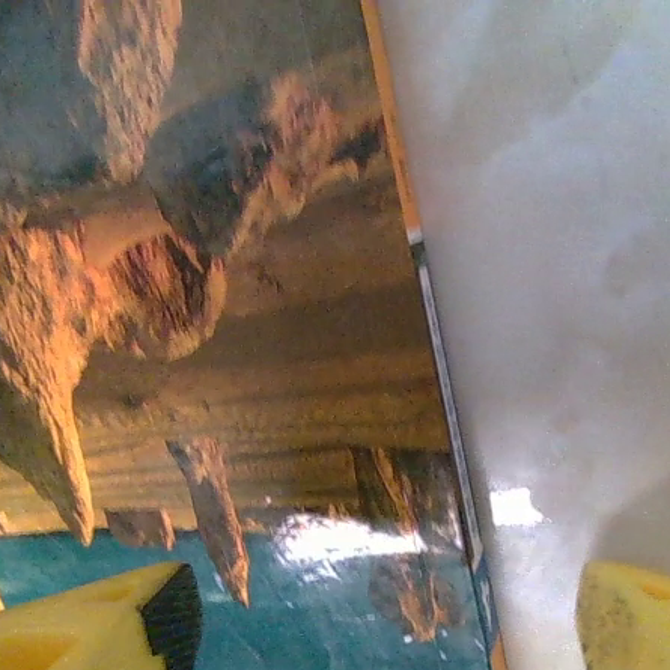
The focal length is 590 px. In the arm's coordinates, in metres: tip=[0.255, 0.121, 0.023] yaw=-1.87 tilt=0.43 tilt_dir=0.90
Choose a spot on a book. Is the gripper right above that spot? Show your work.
Book: pixel (175, 354)
Spot straight below the gripper: (406, 563)
Error right in the picture ≈ -0.042 m
Error up in the picture ≈ 0.033 m
Picture right, in the arm's axes = (cos(yaw), sin(yaw)) = (cos(-1.87), sin(-1.87)) = (-0.295, -0.956)
Picture up, in the arm's axes = (-sin(yaw), cos(yaw)) = (0.956, -0.295)
Move = error right · picture right + error up · picture up = -0.042 · (-0.295, -0.956) + 0.033 · (0.956, -0.295) = (0.044, 0.030) m
New position = tip + move = (0.255, 0.121) + (0.044, 0.030) = (0.299, 0.151) m
Distance to move = √(0.044² + 0.030²) = 0.053 m
Lined up (within 0.02 m)? 0.053 ≥ 0.02, so no
